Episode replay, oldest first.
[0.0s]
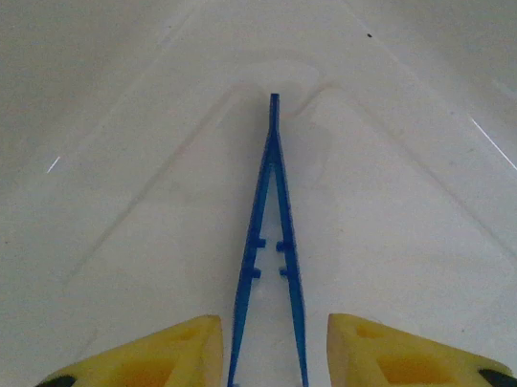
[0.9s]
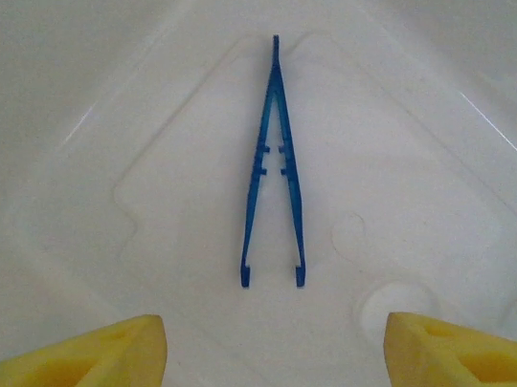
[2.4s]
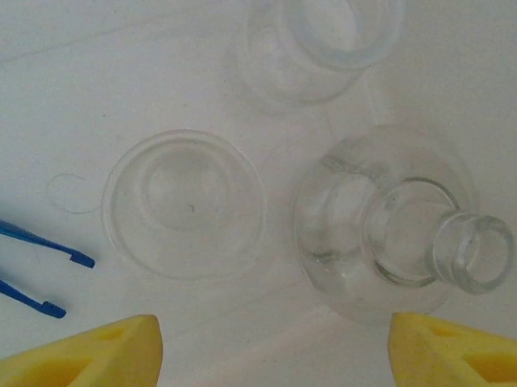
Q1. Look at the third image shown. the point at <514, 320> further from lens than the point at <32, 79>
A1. Yes.

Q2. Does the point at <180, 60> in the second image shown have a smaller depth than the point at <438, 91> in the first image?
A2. No.

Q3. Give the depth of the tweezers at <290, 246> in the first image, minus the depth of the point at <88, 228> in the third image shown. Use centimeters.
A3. -4.3 cm.

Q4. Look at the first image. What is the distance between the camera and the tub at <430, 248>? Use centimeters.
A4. 13.0 cm.

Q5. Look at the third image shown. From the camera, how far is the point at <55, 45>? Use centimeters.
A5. 15.9 cm.

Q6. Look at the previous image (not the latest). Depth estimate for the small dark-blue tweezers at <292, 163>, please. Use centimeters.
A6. 16.5 cm.

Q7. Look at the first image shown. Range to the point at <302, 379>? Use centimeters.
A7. 13.5 cm.

